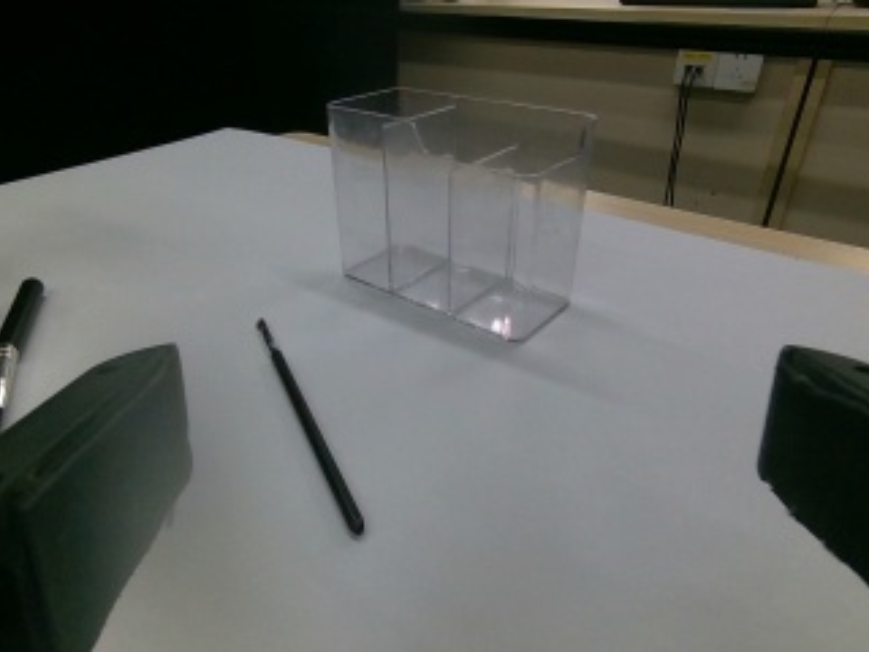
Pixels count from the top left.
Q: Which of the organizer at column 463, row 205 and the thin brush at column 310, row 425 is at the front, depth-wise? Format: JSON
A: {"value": "thin brush"}
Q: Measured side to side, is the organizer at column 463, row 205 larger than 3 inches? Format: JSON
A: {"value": true}
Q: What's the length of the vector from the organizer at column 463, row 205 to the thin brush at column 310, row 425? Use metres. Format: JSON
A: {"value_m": 0.120}
